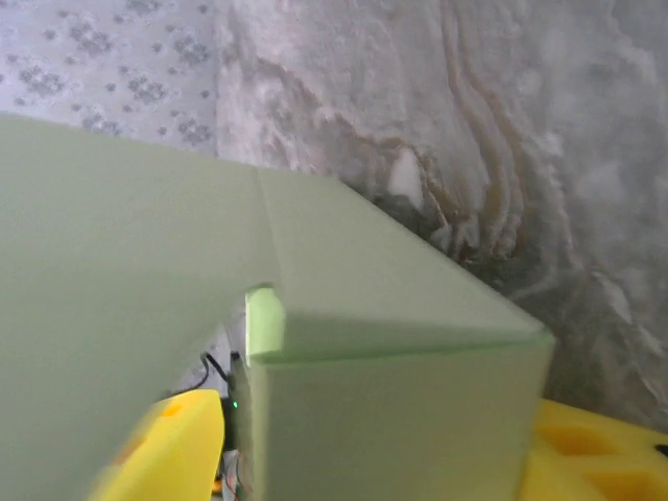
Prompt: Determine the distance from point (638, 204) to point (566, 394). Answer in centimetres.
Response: Estimated: 4.2 cm.

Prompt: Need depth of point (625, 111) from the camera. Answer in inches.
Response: 2.8 in from the camera.

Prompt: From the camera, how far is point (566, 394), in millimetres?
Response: I'd say 86 mm.

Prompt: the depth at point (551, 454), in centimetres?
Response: Approximately 6.1 cm.

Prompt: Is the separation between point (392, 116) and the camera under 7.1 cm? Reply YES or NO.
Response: NO

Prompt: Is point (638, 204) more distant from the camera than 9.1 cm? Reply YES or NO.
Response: NO

